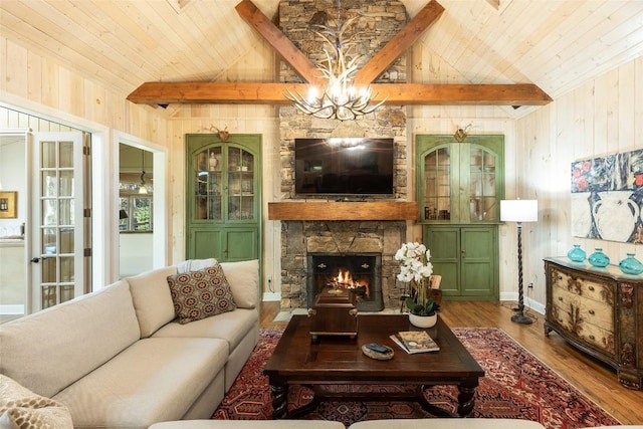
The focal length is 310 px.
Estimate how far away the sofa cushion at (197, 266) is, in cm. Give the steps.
Endpoints: (176, 268), (217, 260)
True size ~ 40.2 cm
Size in the image = sqrt((217 - 176)**2 + (268 - 260)**2) = 42 px
Depth = focal length * true size / size in the image = 310 * 40.2 / 42 = 296.7 cm
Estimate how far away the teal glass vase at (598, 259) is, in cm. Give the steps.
Endpoints: (587, 258), (609, 258)
True size ~ 21.0 cm
Size in the image = 609 - 587 = 22 px
Depth = focal length * true size / size in the image = 310 * 21.0 / 22 = 295.9 cm
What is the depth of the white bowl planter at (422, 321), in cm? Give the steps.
Endpoints: (408, 320), (437, 320)
True size ~ 21.7 cm
Size in the image = 437 - 408 = 29 px
Depth = focal length * true size / size in the image = 310 * 21.7 / 29 = 232.0 cm
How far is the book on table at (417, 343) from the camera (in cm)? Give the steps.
Endpoints: (390, 335), (439, 349)
True size ~ 34.6 cm
Size in the image = sqrt((439 - 390)**2 + (349 - 335)**2) = 51 px
Depth = focal length * true size / size in the image = 310 * 34.6 / 51 = 210.3 cm
